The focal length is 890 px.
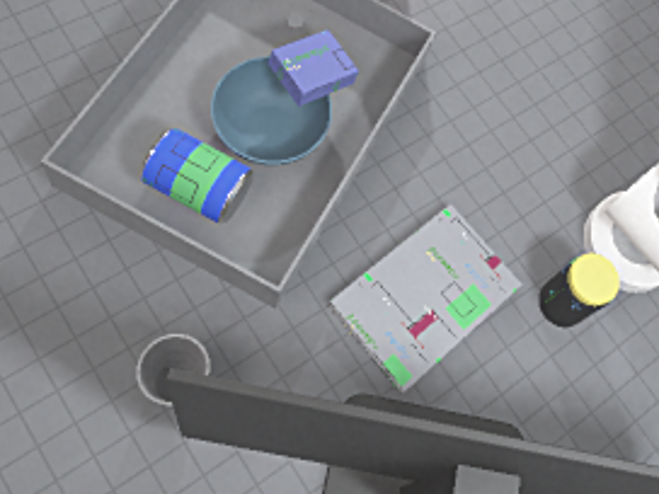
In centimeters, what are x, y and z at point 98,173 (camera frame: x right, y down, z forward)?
(-27.3, -9.1, 111.0)

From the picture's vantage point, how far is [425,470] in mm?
869

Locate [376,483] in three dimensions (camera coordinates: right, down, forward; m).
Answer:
(0.055, 0.257, 1.029)

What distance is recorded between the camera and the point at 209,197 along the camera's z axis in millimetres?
1046

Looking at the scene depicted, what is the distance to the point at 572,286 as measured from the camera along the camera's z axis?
1.009m

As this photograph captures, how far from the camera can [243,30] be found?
1.190m

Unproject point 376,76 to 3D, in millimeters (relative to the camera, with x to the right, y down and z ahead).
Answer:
(62, -230, 1191)

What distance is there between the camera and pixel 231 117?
3.725 feet

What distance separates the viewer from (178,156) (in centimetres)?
104.8

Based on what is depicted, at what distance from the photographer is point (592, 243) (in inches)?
44.10

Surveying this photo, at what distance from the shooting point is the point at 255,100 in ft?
3.786

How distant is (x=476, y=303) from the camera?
1088 mm
